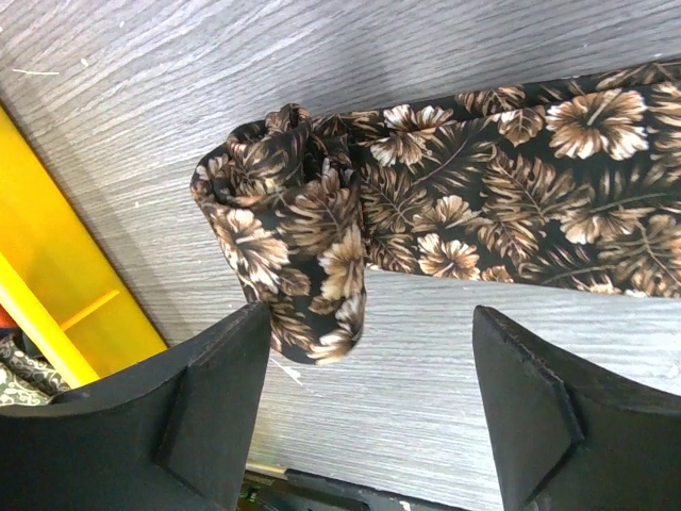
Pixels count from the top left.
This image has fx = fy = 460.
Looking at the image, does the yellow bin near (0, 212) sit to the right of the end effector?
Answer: No.
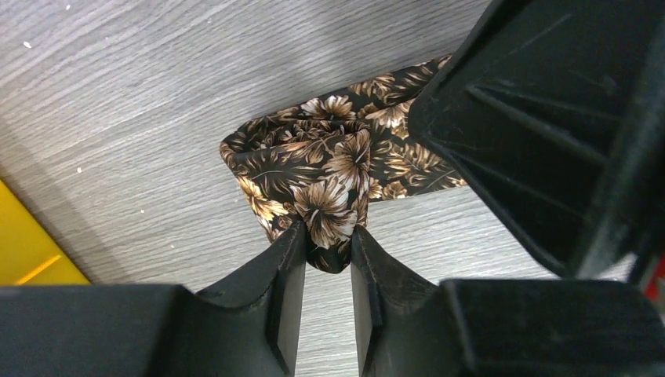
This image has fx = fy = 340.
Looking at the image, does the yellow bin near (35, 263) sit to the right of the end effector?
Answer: No.
